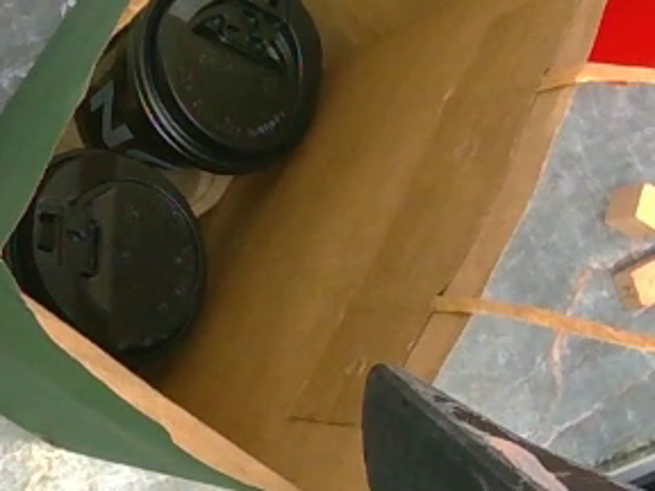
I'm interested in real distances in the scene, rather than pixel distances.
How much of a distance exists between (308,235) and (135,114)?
0.095 m

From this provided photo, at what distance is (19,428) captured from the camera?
1.508ft

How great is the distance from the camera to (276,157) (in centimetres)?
42.7

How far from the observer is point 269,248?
387 millimetres

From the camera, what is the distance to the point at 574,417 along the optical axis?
2.138ft

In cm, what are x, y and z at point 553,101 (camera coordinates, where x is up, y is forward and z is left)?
(3.9, 29.4, -5.9)

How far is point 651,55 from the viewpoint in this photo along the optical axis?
0.663 meters

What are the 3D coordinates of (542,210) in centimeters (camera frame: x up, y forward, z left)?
(2.1, 65.9, -12.7)

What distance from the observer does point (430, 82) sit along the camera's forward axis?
0.358m

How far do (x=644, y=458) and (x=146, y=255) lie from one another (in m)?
0.415

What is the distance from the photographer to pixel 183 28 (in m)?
0.398

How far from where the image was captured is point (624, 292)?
2.242 ft

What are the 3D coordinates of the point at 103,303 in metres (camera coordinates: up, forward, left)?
(-0.022, 0.369, 0.086)

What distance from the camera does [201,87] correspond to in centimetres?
40.3
